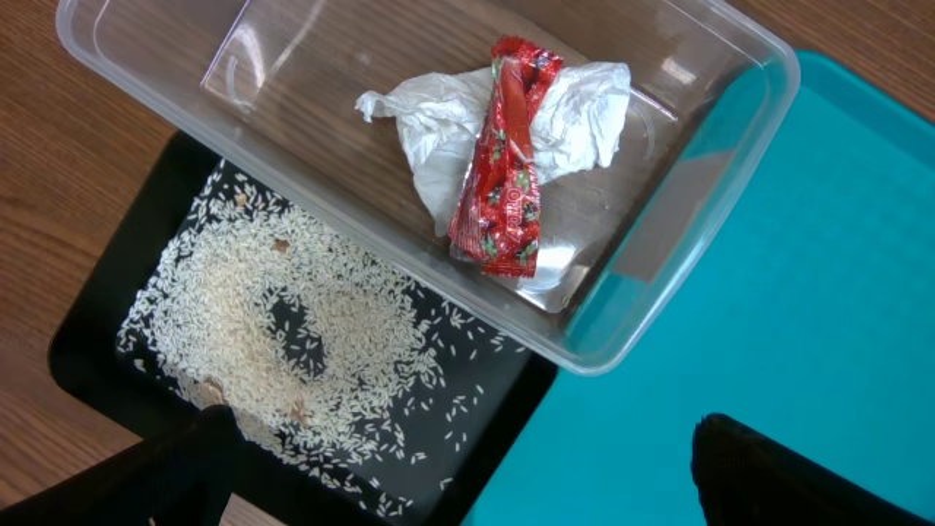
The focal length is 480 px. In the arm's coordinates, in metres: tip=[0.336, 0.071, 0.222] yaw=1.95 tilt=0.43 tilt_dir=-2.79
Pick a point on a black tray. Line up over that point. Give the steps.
Black tray: at (121, 393)
Spot straight below the gripper: (462, 306)
Offset right in the picture ≈ -0.226 m
Offset up in the picture ≈ -0.060 m
Picture right, in the arm's axes = (cos(yaw), sin(yaw)) = (cos(1.95), sin(1.95)) = (-0.370, 0.929)
Picture up, in the arm's axes = (-sin(yaw), cos(yaw)) = (-0.929, -0.370)
Move = offset right × picture right + offset up × picture up = -0.226 × (-0.370, 0.929) + (-0.060) × (-0.929, -0.370) = (0.139, -0.188) m
Target = tip + move = (0.336, 0.071) + (0.139, -0.188) = (0.475, -0.117) m
Distance to move = √(0.139² + (-0.188)²) = 0.234 m
Lined up before the move (within 0.02 m)? 0.234 ≥ 0.02, so no
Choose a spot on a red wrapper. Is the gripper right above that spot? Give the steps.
Red wrapper: at (494, 221)
Spot straight below the gripper: (462, 306)
Offset right in the picture ≈ 0.016 m
Offset up in the picture ≈ 0.055 m
Picture right, in the arm's axes = (cos(yaw), sin(yaw)) = (cos(1.95), sin(1.95)) = (-0.370, 0.929)
Picture up, in the arm's axes = (-sin(yaw), cos(yaw)) = (-0.929, -0.370)
Move = offset right × picture right + offset up × picture up = 0.016 × (-0.370, 0.929) + 0.055 × (-0.929, -0.370) = (-0.057, -0.005) m
Target = tip + move = (0.336, 0.071) + (-0.057, -0.005) = (0.279, 0.066) m
Distance to move = √((-0.057)² + (-0.005)²) = 0.057 m
Lined up (within 0.02 m)? 0.057 ≥ 0.02, so no
